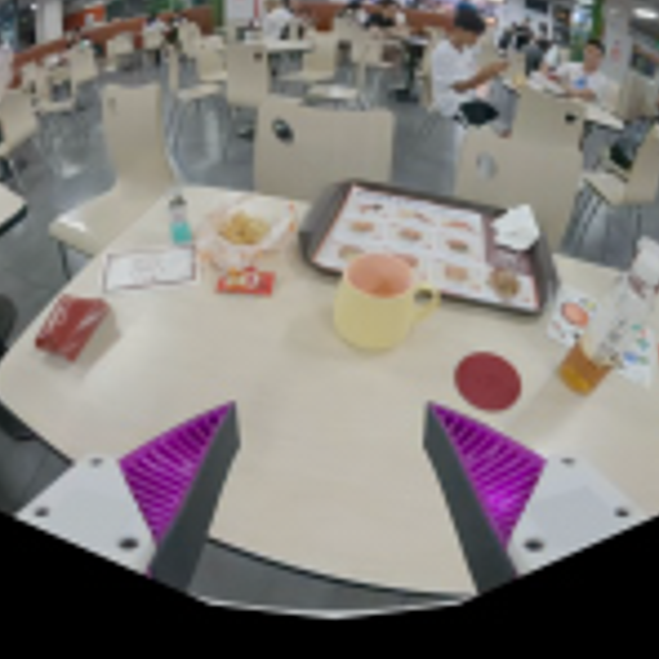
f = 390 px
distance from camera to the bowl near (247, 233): 23.1 inches.
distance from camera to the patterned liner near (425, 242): 25.2 inches.
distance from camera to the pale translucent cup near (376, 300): 16.8 inches.
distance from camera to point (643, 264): 12.2 inches.
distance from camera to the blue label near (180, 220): 23.2 inches.
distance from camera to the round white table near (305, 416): 16.7 inches.
